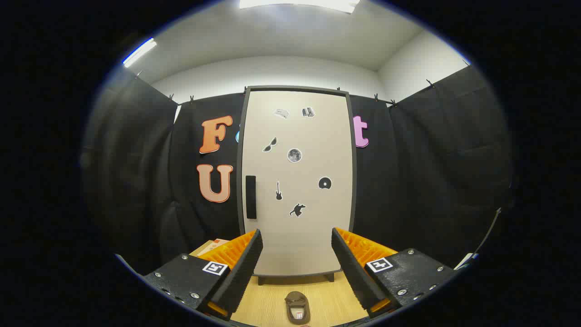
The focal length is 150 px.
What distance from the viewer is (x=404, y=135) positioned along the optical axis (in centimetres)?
90.0

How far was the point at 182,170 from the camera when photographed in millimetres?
896

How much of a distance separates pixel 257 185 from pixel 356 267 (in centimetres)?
36.5

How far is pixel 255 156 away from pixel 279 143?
0.080m

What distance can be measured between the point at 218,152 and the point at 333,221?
0.863 metres

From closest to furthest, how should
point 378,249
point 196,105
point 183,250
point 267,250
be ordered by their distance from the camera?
point 378,249
point 267,250
point 183,250
point 196,105

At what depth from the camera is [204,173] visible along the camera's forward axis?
2.965ft

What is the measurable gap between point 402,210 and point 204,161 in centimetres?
152.2

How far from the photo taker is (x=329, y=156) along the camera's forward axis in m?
0.423

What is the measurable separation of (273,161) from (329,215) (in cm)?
24.5

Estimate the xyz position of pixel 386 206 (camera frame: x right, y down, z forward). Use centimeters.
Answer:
(75.6, 35.1, 101.6)

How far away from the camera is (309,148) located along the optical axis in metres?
0.421

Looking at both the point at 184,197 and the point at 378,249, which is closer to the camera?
the point at 378,249

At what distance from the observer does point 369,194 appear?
1033mm

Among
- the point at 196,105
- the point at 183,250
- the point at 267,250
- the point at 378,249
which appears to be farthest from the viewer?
the point at 196,105

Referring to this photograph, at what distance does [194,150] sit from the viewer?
91.3 centimetres

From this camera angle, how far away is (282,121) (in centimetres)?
41.9

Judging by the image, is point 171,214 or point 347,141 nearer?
point 347,141

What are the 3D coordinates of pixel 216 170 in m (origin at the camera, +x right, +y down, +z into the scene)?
(-0.523, 0.012, 0.906)

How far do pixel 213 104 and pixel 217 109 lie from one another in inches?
3.25

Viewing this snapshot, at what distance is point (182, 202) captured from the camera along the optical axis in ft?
2.839

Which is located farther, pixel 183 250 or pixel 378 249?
pixel 183 250

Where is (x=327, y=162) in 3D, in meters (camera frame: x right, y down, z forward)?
(0.098, -0.022, 0.422)
